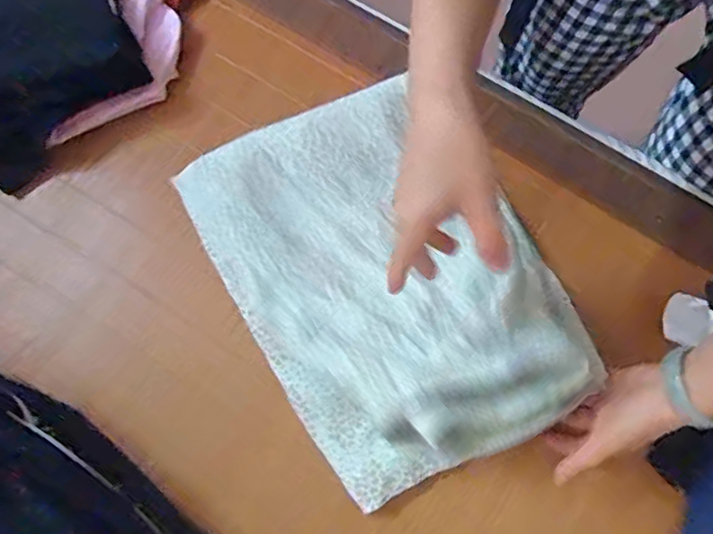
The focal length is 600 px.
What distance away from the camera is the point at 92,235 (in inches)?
22.82

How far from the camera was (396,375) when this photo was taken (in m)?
0.502

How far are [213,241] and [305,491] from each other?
239 millimetres

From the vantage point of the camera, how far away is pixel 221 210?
1.790 feet

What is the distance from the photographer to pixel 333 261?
549 mm

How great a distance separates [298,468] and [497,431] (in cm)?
19.2

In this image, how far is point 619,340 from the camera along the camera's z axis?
1.786ft

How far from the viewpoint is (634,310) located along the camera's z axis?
0.546 meters

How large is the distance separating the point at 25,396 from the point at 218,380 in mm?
165

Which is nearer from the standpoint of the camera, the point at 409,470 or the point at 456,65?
the point at 456,65

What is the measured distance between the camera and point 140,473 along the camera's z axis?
1.724 feet

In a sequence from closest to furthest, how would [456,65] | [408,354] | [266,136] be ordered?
1. [456,65]
2. [408,354]
3. [266,136]

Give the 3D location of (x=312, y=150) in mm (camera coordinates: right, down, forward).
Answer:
(-41, -108, 557)

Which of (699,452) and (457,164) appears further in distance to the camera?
(699,452)

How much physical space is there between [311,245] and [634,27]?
1.209 ft

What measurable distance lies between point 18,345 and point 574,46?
0.612 meters

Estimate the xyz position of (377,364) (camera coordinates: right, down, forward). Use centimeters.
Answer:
(1.8, 8.3, 51.1)

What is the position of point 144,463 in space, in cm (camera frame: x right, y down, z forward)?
(-18.7, 17.3, 52.9)

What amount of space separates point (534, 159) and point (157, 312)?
0.389 m

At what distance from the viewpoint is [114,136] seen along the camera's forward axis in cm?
61.1

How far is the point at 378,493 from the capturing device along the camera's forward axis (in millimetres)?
510

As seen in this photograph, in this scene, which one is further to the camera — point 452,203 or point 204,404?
point 204,404

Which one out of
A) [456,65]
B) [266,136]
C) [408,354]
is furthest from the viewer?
[266,136]
